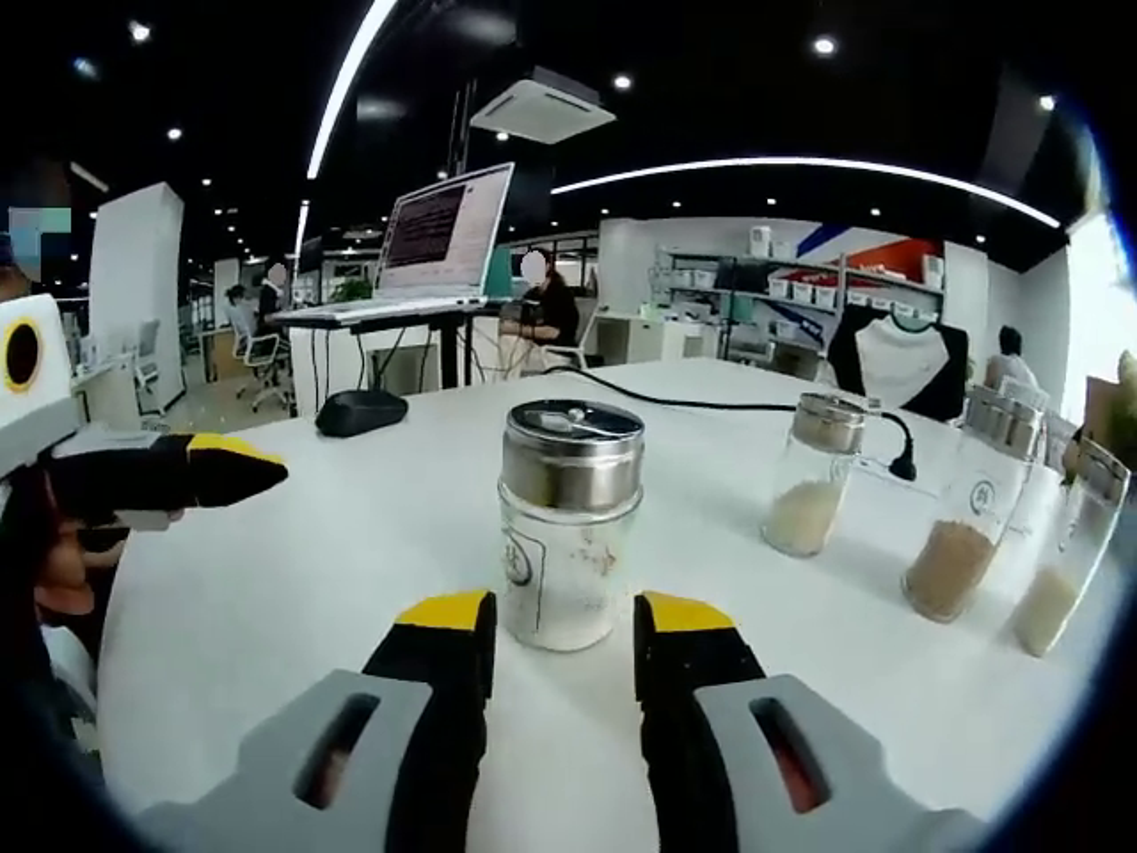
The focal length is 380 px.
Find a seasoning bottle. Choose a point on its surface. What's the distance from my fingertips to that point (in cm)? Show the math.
Where the fingertips would meet: pixel (596, 579), depth ≈ 12.8 cm
Seasoning bottle: pixel (571, 489), depth ≈ 10.1 cm
Forward = object depth − fingertip depth = 10.1 − 12.8 = -2.7 cm
Right of the fingertips ≈ -1.0 cm
Down from the fingertips ≈ -3.8 cm
Straight-line distance = √(forward² + right² + down²) = √((-2.7)² + (-1.0)² + (-3.8)²) = 4.8 cm
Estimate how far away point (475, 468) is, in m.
0.275
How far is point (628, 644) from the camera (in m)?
0.131
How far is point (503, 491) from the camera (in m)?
0.115
